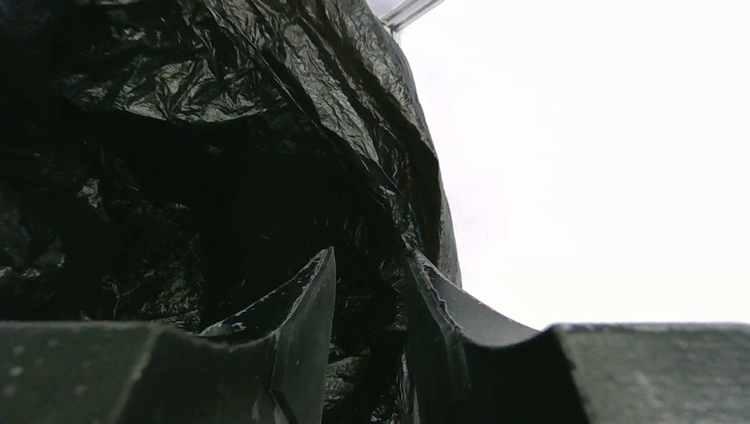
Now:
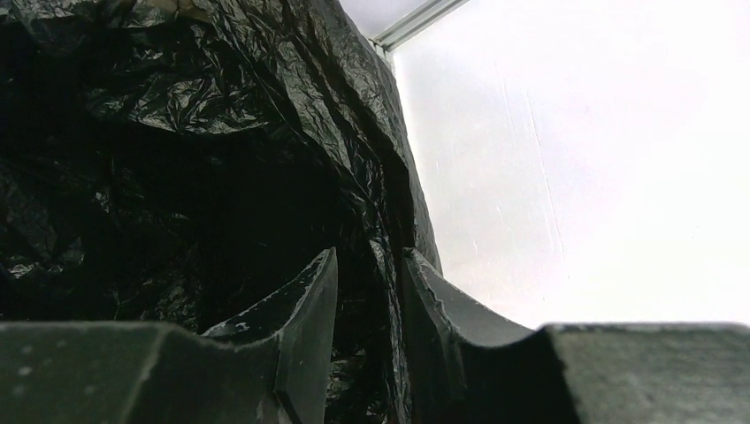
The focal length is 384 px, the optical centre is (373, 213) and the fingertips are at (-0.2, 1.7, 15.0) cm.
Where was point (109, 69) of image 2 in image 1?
[86, 52]
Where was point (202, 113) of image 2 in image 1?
[194, 99]
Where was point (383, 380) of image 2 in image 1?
[390, 382]
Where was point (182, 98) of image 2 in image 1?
[171, 83]
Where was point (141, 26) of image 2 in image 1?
[118, 2]
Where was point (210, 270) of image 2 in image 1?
[211, 261]
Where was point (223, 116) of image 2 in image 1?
[217, 102]
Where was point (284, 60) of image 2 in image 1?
[293, 46]
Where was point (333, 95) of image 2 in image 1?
[350, 81]
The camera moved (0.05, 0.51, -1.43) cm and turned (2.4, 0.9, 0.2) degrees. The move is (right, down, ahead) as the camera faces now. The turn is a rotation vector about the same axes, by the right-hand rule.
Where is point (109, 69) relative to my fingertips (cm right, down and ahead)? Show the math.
Match in image 1: (86, 52)
Lens distortion: small
With the camera's turn undone = (86, 52) rotated by (-2.4, -0.9, -0.2) degrees = (81, 70)
Parallax in x = 81 − 109 = -28 px
Pixels from centre = 81 − 373 = -292 px
Depth = (focal length × move right − pixels from centre × move ahead) / parallax = (384 × 0.05 − (-292) × (-1.43)) / (-28) = (19.2 − 417.56) / (-28) = -398.36 / (-28) = 14.2 cm
Right of the camera ≈ -9.9 cm
Down from the camera ≈ -5.4 cm
Offset = (right, down, depth) − fingertips = (-9.9, -5.4, 14.2) − (-0.2, 1.7, 15.0) = (-9.7, -7.1, -0.8) cm
Between the fingers? no
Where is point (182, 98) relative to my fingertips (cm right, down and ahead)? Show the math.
Match in image 1: (171, 83)
Lens distortion: small, but the parallax is too slight for a reliable depth
Depth ≈ 15.9 cm
Right of the camera = (x − centre x) × depth / focal length = (182 − 373) × 15.9 / 384 = -7.9 cm
Down from the camera = (y − centre y) × depth / focal length = (98 − 213) × 15.9 / 384 = -4.8 cm
Offset = (right, down, depth) − fingertips = (-7.9, -4.8, 15.9) − (-0.2, 1.7, 15.0) = (-7.7, -6.5, 0.9) cm
Between the fingers? no
